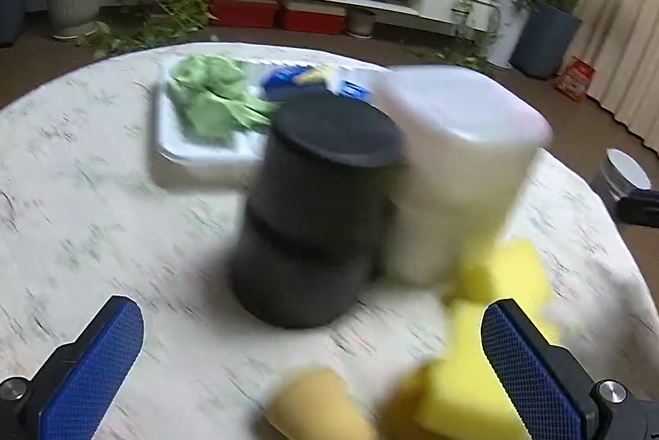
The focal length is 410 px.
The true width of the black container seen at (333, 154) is 2.3 in.
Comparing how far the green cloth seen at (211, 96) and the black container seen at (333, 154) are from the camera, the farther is the green cloth.
